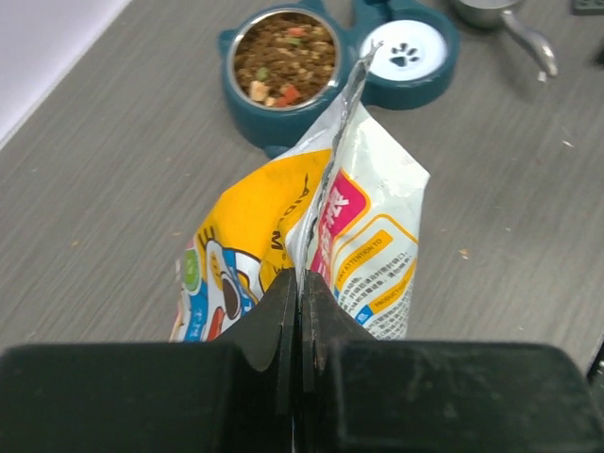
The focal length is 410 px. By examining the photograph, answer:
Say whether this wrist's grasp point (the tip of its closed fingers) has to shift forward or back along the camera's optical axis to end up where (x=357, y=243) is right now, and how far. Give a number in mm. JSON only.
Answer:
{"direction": "forward", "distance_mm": 47}

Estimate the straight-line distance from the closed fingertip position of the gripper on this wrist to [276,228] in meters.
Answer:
0.031

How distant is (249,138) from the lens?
0.465m

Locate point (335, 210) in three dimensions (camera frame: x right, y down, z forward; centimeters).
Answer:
(1.5, -0.7, 18.9)

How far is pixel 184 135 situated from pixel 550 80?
1.366 feet

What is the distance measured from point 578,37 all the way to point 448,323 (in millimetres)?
349

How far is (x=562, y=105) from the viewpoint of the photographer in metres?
0.419

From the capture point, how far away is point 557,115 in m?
0.417

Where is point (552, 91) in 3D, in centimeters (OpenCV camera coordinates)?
(26.5, -14.3, 42.6)

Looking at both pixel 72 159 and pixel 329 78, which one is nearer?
pixel 329 78

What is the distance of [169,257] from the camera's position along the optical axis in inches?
17.53

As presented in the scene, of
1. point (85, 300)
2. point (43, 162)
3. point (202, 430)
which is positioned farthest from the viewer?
point (43, 162)

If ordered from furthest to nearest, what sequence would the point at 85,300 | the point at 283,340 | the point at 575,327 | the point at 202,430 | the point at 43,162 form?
the point at 43,162 > the point at 85,300 > the point at 575,327 > the point at 283,340 > the point at 202,430

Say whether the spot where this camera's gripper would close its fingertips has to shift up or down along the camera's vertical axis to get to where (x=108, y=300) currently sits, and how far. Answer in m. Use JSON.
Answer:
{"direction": "down", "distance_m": 0.062}

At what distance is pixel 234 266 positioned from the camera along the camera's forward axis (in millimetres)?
179

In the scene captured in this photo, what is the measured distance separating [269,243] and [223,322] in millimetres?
42

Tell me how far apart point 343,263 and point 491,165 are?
28.9cm

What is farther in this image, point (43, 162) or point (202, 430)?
point (43, 162)

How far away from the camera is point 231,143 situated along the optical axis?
48.0cm

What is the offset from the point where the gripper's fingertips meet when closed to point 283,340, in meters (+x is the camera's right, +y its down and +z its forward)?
(-0.002, 0.004, -0.066)

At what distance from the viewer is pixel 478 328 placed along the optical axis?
0.364 metres

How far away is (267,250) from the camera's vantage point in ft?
0.561

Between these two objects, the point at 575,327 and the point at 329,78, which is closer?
the point at 575,327

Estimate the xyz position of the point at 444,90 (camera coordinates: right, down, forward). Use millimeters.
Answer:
(157, -150, 445)

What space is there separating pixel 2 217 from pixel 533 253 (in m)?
0.606

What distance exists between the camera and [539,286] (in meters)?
0.366

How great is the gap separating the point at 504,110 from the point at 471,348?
46.2cm
